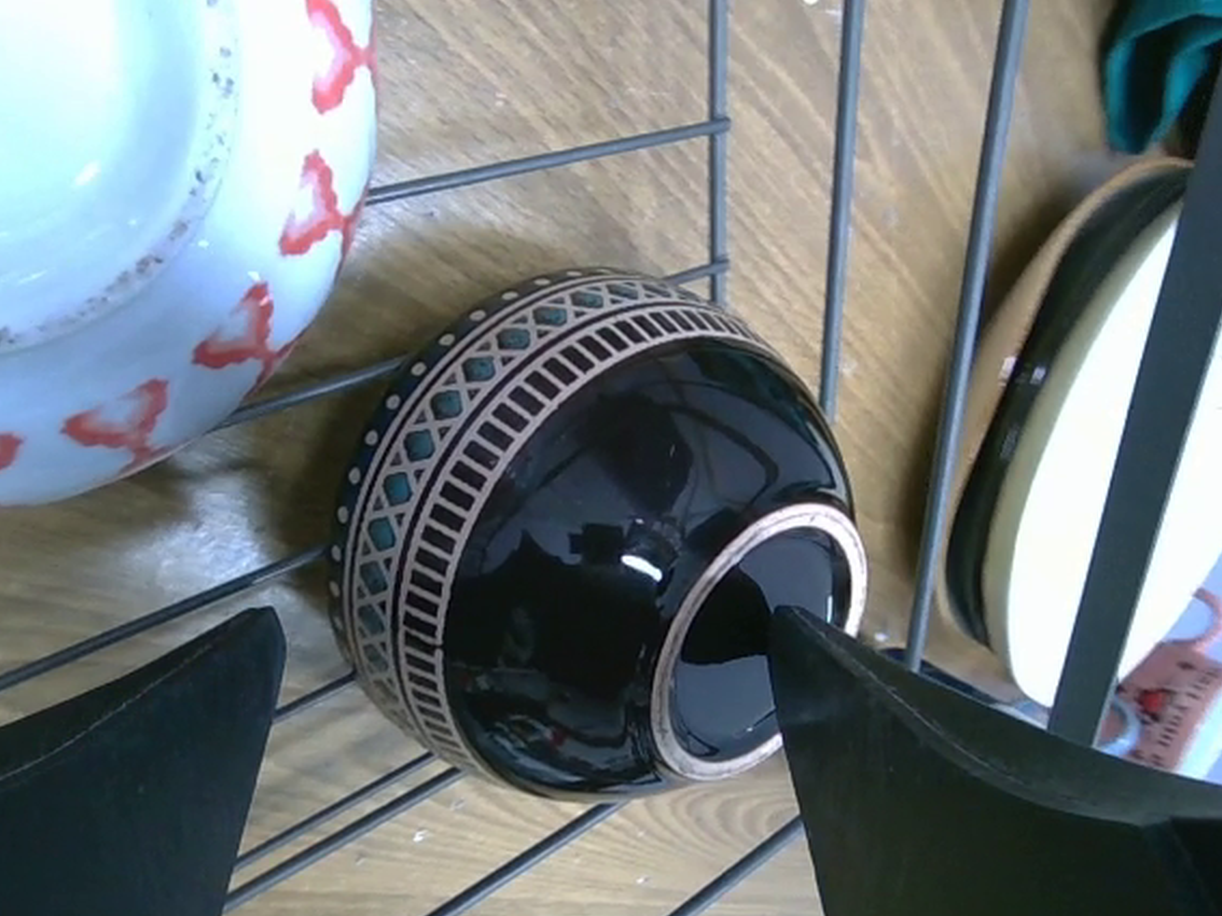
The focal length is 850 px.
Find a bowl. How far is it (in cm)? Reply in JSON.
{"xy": [595, 481], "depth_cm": 13.1}
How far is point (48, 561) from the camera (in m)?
0.154
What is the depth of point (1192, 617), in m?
0.416
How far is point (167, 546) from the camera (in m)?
0.166
